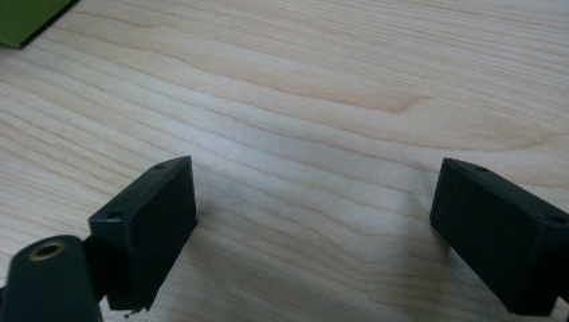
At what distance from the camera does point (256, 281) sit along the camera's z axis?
3.56 inches

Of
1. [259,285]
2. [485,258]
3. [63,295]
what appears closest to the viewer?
[63,295]

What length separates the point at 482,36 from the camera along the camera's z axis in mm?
140

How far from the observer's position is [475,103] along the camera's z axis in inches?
4.77

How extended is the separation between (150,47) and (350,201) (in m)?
0.117

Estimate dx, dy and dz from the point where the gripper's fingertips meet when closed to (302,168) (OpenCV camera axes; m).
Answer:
(-0.002, -0.006, -0.004)

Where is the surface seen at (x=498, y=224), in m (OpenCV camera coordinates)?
(0.049, 0.014, 0.065)

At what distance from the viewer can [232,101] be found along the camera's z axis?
12.3 cm

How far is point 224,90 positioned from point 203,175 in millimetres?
40

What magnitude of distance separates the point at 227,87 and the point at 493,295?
12.1cm

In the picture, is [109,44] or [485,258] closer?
[485,258]

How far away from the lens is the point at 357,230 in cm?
9.8

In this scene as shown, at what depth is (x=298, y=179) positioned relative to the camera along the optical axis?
0.349 ft

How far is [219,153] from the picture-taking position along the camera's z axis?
0.112 meters

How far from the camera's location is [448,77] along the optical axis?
0.421 feet

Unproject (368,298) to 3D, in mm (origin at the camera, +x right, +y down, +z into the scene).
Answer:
(26, 41, 88)

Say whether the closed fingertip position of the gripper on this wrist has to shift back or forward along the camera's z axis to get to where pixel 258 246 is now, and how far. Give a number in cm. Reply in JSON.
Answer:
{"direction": "back", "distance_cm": 1.7}

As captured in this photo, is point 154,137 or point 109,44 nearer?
point 154,137

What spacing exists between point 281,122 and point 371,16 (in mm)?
79

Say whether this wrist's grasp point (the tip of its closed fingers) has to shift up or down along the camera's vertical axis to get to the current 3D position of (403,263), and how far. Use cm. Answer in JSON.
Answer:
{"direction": "down", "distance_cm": 2.4}

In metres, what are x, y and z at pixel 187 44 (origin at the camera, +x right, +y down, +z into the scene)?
(-0.046, -0.056, 0.139)

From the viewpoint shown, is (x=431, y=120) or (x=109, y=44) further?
(x=109, y=44)

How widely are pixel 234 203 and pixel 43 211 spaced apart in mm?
67

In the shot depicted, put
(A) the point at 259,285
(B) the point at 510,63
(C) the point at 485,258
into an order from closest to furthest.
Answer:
(C) the point at 485,258 < (A) the point at 259,285 < (B) the point at 510,63

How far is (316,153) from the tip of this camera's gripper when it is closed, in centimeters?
1.2

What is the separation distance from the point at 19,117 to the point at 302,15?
13.5 centimetres

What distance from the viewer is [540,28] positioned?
0.142 metres
